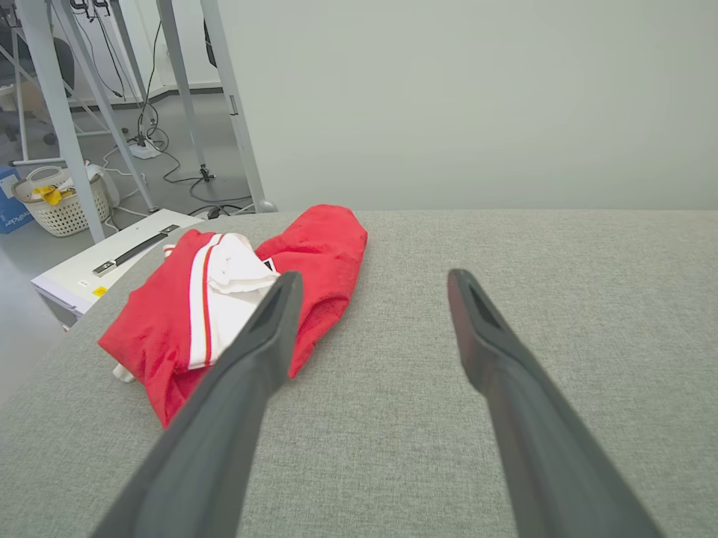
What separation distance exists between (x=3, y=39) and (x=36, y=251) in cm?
115.2

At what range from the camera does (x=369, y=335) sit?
278mm

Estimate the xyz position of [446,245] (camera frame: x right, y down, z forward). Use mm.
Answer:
(88, -24, 369)

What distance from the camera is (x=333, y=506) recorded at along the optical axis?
0.191 m

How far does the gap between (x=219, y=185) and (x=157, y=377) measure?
1.232 metres

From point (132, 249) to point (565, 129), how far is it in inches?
32.06

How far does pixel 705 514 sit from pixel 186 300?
0.327 m

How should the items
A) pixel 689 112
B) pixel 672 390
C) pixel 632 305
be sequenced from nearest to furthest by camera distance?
pixel 672 390 < pixel 632 305 < pixel 689 112

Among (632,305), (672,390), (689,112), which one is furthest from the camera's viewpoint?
(689,112)

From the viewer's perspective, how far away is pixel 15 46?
1.458m

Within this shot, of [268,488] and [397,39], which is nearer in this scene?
[268,488]

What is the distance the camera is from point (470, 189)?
0.637 metres

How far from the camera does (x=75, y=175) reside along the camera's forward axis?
33.82 inches

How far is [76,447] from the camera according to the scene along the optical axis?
8.94 inches

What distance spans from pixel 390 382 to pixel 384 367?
0.012m

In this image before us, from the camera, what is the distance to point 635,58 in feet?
1.576

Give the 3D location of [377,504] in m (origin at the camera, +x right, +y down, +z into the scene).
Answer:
(0.009, 0.122, 0.191)

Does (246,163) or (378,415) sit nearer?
(378,415)

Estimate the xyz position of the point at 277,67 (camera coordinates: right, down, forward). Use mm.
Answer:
(-128, -318, 562)

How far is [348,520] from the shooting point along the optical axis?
18.6 cm

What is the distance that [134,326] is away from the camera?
0.798ft

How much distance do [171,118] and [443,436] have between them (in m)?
2.390
